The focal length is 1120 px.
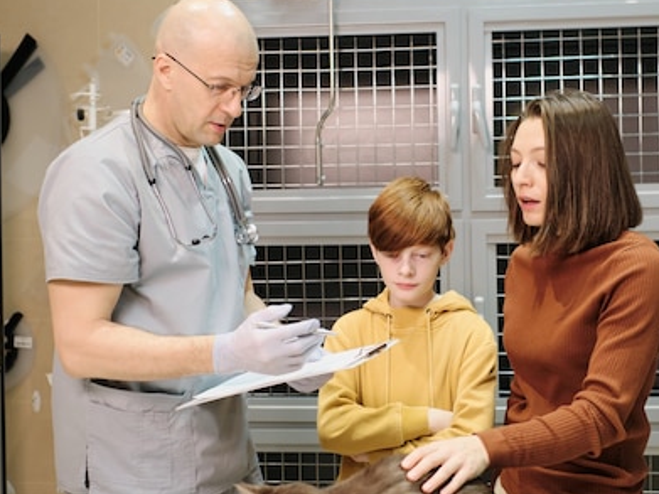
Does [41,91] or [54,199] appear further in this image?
[41,91]

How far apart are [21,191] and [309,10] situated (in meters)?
1.23

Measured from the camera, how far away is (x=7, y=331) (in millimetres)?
3523

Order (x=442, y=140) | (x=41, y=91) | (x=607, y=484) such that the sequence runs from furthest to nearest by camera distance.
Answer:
(x=41, y=91) → (x=442, y=140) → (x=607, y=484)

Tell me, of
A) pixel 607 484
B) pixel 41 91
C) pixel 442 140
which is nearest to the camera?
pixel 607 484

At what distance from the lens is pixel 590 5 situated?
2728 mm

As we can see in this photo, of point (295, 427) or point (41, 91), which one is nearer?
point (295, 427)

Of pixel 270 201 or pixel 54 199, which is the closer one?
pixel 54 199

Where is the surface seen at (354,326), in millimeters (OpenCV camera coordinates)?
(52, 163, 2301)

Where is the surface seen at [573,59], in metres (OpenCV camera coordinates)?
(0.63, -0.48, 2.84)

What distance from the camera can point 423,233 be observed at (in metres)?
2.19

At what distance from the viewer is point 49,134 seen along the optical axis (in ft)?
11.4

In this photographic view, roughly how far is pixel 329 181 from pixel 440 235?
744 mm

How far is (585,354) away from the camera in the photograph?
1741 mm

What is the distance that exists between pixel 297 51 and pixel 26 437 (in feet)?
5.07

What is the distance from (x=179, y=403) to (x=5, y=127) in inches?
75.7

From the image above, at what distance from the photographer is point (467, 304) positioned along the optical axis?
7.51ft

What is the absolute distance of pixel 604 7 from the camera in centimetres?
272

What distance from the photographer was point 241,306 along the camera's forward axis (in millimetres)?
2028

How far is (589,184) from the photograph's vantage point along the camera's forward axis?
69.4 inches

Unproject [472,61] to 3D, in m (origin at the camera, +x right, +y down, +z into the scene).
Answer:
(0.36, -0.46, 2.77)

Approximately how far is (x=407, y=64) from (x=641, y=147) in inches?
25.1

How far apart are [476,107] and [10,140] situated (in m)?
1.56
